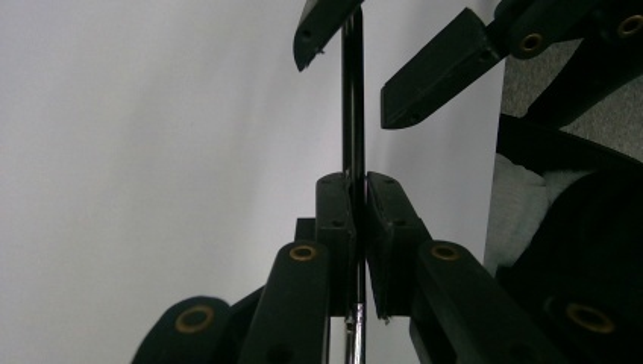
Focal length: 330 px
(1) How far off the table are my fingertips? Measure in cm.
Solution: 9 cm
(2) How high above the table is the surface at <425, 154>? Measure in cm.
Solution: 0 cm
